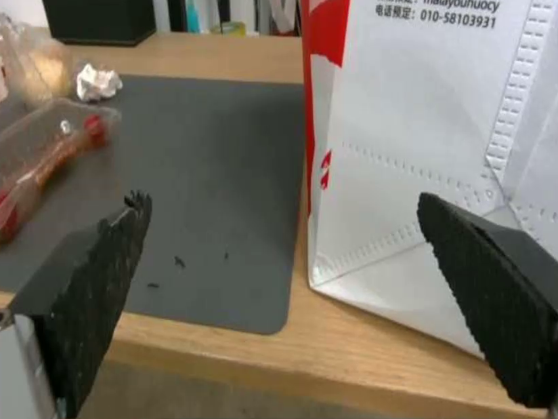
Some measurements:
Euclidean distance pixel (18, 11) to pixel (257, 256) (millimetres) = 945
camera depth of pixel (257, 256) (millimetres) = 293
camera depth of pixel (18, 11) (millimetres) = 817
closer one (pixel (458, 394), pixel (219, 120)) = pixel (458, 394)
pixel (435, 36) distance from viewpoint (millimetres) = 175
